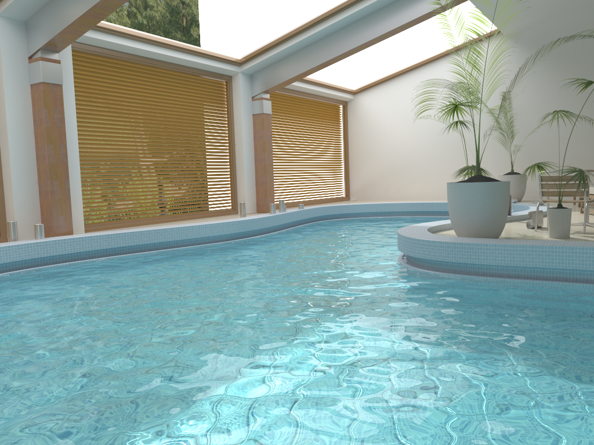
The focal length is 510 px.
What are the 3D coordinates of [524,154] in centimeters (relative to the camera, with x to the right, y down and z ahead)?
(575, -171, 1300)

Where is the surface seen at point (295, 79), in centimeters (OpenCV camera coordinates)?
(-3, -303, 1086)

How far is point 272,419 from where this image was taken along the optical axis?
218 cm

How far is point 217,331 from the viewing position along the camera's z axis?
3478 millimetres

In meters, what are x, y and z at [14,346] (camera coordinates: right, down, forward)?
(-1.81, 0.80, 3.31)

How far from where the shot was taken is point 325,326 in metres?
3.51

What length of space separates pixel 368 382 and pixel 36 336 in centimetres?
234

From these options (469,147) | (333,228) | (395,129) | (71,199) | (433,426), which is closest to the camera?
(433,426)

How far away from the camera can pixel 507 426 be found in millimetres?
2047

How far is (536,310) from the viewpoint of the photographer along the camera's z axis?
12.2 feet

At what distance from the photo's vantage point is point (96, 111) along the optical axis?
8.66 m

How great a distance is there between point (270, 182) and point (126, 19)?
11750mm

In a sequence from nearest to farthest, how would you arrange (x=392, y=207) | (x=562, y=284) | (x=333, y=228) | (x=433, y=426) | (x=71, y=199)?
(x=433, y=426), (x=562, y=284), (x=71, y=199), (x=333, y=228), (x=392, y=207)

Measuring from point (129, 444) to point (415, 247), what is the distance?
3.99 metres

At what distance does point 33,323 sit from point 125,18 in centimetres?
1800

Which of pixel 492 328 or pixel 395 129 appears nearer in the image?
pixel 492 328

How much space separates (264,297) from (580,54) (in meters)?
11.4

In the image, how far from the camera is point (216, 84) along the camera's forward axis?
1112 centimetres

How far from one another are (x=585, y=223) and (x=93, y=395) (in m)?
5.56

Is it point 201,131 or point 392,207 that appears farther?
point 392,207

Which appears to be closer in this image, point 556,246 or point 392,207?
point 556,246

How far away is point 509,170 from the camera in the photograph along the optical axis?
13.2 m

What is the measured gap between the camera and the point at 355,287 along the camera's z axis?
15.5 feet
